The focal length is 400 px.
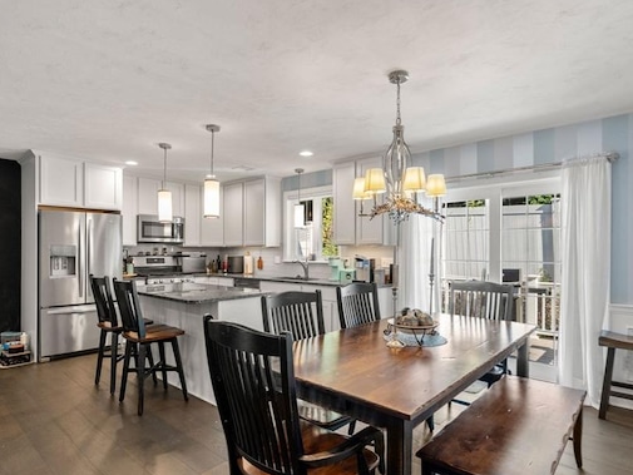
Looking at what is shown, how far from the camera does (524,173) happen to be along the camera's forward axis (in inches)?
152

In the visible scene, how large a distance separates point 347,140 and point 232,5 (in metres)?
2.44

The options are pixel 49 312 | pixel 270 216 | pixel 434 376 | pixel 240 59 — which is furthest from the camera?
pixel 270 216

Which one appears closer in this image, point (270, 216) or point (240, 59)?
point (240, 59)

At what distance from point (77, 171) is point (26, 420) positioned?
9.89 ft

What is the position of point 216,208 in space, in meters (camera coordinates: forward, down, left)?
(3.44, -0.25, 0.87)

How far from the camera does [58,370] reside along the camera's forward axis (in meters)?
4.17

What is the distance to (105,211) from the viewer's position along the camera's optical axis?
5240mm

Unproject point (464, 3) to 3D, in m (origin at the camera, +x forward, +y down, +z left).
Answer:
(1.87, -1.08, -0.68)

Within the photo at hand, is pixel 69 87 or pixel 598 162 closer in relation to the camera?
pixel 69 87

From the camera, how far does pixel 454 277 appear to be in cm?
438

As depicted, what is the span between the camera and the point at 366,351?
6.73 feet

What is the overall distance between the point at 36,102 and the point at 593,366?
4912mm

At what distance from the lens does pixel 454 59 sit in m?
2.40

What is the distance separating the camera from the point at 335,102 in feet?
10.1

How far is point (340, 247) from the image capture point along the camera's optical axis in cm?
558

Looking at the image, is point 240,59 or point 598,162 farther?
point 598,162

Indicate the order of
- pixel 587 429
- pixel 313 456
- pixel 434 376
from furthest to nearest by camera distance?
pixel 587 429 → pixel 434 376 → pixel 313 456

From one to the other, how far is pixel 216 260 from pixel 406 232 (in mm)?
3874

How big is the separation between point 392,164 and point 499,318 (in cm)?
148

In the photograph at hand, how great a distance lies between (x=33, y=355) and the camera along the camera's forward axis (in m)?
4.51

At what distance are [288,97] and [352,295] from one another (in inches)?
60.9

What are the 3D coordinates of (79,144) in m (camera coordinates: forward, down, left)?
(4.24, -0.99, 2.53)
